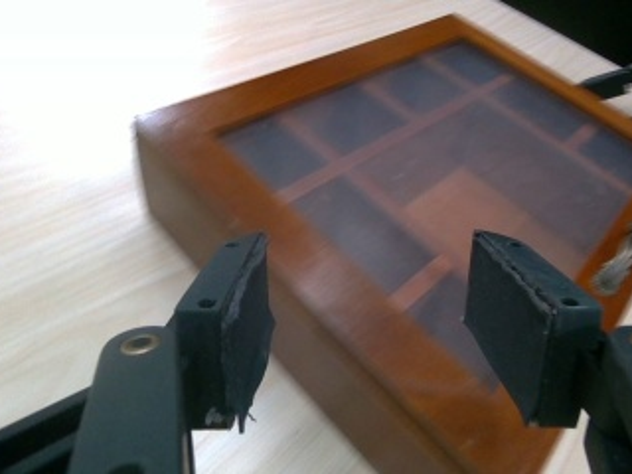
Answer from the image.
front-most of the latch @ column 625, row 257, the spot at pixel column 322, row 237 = the spot at pixel column 322, row 237
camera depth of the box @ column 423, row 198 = 19.5 cm
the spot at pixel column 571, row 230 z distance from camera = 19.9 cm
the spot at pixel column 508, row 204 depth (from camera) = 20.5 cm
